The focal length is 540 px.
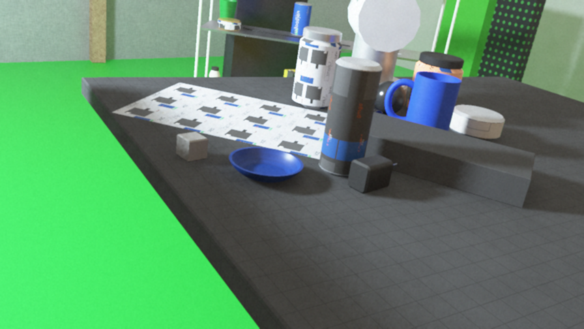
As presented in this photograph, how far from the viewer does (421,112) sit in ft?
2.56

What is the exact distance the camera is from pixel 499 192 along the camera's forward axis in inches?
24.97

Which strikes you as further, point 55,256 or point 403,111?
point 55,256

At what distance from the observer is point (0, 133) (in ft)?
7.25

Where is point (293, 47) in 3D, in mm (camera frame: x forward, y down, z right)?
(2384, -516, 7)

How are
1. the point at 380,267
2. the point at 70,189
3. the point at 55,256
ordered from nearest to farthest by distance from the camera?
the point at 380,267
the point at 55,256
the point at 70,189

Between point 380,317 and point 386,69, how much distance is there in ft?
2.13

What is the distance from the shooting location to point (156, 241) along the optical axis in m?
1.62

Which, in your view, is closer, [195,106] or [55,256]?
[195,106]

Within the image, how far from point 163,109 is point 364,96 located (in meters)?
0.32

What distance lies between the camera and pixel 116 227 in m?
1.66

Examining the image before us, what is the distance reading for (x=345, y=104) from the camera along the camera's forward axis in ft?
1.99

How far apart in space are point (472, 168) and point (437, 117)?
15.5cm

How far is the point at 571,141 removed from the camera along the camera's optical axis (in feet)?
3.05

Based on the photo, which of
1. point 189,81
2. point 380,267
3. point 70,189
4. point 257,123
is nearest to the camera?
point 380,267

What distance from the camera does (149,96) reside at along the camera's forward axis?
0.83 metres

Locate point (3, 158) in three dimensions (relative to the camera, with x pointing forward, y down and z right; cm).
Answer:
(199.9, -2.3, -106.6)

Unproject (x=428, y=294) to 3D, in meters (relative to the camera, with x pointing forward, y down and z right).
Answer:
(0.438, 0.105, 0.111)

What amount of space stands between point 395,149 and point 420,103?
0.14m

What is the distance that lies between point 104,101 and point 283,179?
0.35 meters

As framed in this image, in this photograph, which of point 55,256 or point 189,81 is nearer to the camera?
point 189,81

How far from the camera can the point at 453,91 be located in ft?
2.52

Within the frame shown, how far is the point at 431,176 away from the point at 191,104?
378mm
